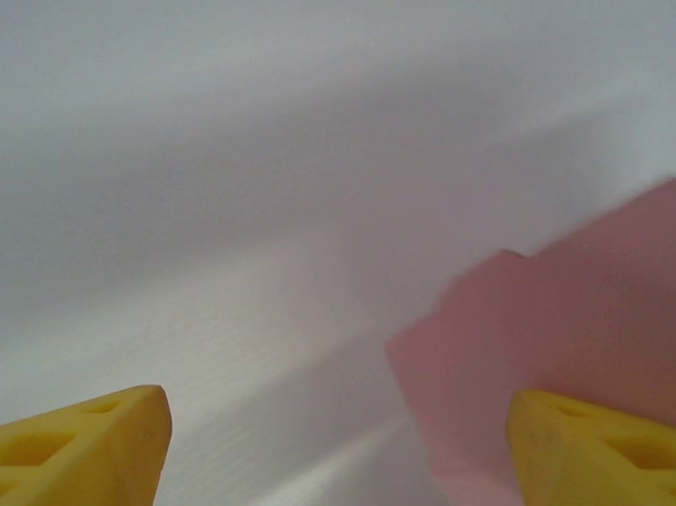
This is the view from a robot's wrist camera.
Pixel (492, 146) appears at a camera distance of 31 centimeters.
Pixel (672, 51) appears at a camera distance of 40 centimeters.
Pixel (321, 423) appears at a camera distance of 23 centimeters.
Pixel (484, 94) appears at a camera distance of 31 centimeters.
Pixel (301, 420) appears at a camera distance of 22 centimeters.
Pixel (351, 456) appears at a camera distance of 22 centimeters.
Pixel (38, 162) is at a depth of 21 centimeters.
